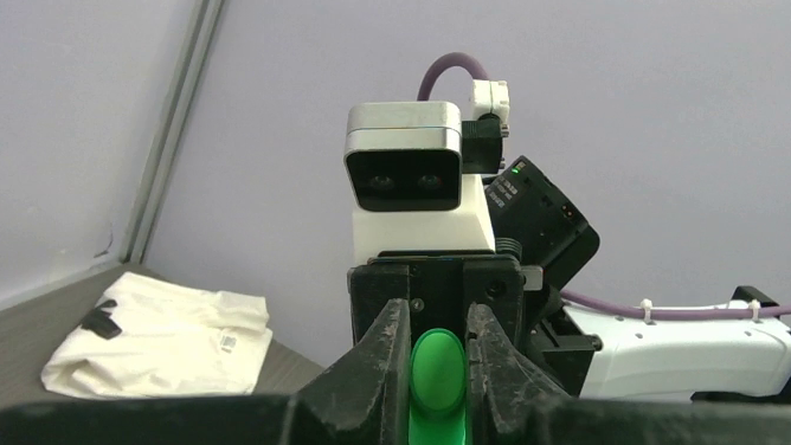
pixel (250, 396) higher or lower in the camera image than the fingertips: Lower.
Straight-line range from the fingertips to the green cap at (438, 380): 1.2 inches.
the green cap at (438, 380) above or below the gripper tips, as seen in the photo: Below.
